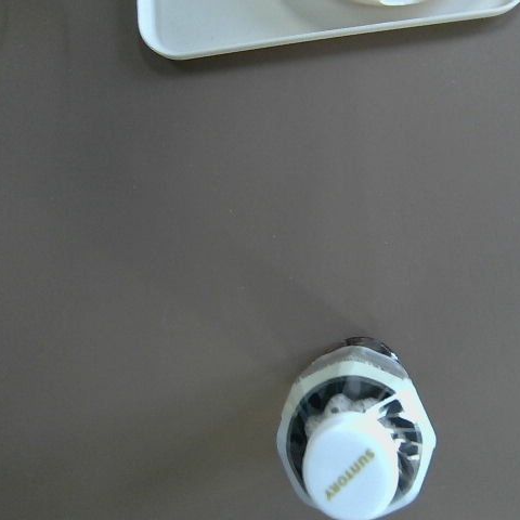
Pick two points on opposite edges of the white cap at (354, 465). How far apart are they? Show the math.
Real span ~ 2.9 cm
Edges: (303, 465), (397, 465)
Span in the image = 397 - 303 = 94 px
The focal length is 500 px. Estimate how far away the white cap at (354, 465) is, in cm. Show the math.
Depth = focal length * real span / span in the image = 500 * 2.9 / 94 = 15.4 cm
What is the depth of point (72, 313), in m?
0.392
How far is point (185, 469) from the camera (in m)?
0.369
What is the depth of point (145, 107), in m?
0.404
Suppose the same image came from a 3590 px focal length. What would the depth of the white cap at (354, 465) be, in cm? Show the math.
Depth = focal length * real span / span in the image = 3590 * 2.9 / 94 = 110.8 cm
